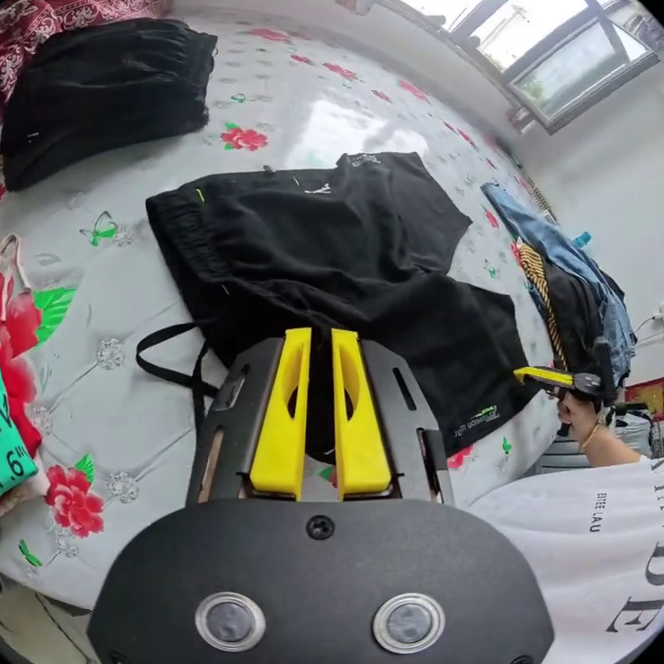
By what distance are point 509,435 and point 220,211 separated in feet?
1.908

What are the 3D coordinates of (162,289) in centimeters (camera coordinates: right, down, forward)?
(-16.9, -4.3, 21.6)

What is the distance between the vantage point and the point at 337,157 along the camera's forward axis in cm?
39.1

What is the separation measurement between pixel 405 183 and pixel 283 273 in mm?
365

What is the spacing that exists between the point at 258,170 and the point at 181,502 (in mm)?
408

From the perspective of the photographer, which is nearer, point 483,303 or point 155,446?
point 155,446

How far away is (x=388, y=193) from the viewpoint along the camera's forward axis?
39.0 centimetres

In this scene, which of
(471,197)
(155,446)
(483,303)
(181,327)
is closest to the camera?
(155,446)

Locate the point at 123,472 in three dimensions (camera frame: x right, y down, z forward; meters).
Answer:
(-0.185, 0.126, 0.156)

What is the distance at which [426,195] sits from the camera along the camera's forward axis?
47.4 centimetres

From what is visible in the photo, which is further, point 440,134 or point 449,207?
point 440,134

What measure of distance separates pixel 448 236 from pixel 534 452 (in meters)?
0.512

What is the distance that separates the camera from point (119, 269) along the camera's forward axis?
0.649ft

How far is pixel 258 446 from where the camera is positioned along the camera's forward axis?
0.069 meters

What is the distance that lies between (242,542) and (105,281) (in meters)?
0.272

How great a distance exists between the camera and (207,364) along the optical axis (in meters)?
0.220

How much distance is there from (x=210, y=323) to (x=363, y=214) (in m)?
0.269

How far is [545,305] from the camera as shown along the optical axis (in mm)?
587

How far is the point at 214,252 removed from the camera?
0.242 metres

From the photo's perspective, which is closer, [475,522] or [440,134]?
[475,522]

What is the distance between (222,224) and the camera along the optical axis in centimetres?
25.1

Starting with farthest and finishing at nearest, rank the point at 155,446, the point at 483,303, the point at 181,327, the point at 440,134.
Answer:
the point at 440,134 → the point at 483,303 → the point at 181,327 → the point at 155,446

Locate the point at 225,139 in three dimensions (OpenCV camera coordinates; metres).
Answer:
(-0.163, -0.297, 0.300)
